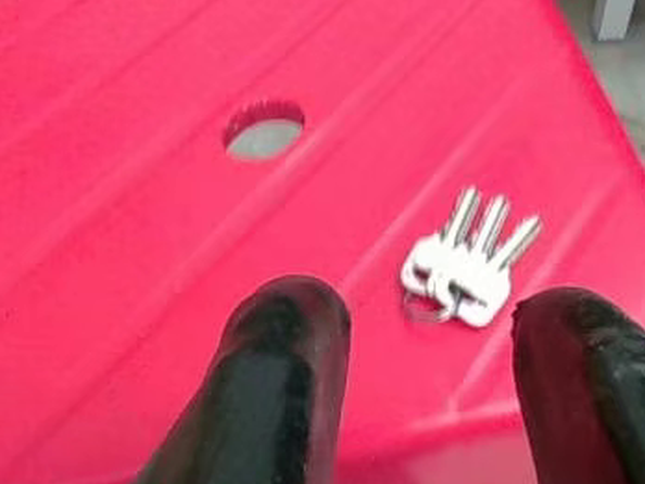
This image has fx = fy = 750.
> Let me know the depth of pixel (167, 243).
a) 14.5 cm
b) 8.1 cm
c) 25.9 cm
d) 4.5 cm
c
> Would you say pixel (49, 412) is behind pixel (536, 8), depth-wise, from the camera's view?
a) Yes
b) No
b
> checking depth order, pixel (225, 119) or pixel (499, 210) nearer the camera?
a) pixel (499, 210)
b) pixel (225, 119)
a
> Range to pixel (429, 382)?
a) 21.1 cm
b) 78.1 cm
c) 40.6 cm
a
